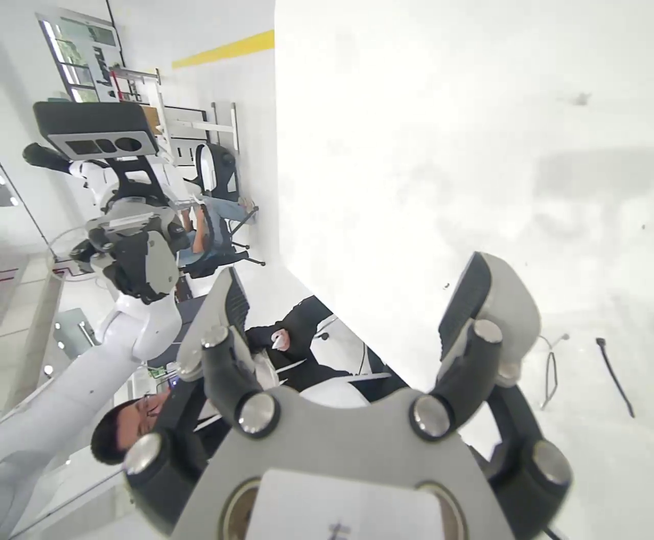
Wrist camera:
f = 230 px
**Question:** Tell me how far into the scene the surface at 240,198 sits, measured from the camera.
**Answer:** Roughly 279.5 centimeters.

**Question:** Tell me how far into the scene the surface at 254,173 sits, measured from the camera.
**Answer:** Roughly 234.1 centimeters.

**Question:** Tell me how far into the scene the surface at 491,351 sits, measured from the camera.
**Answer:** Roughly 6.5 centimeters.

**Question:** Tell me how far into the scene the surface at 271,176 sits, measured from the camera.
**Answer:** Roughly 208.7 centimeters.

**Question:** Tell me how far into the scene the surface at 574,354 sits, measured from the camera.
**Answer:** Roughly 21.6 centimeters.

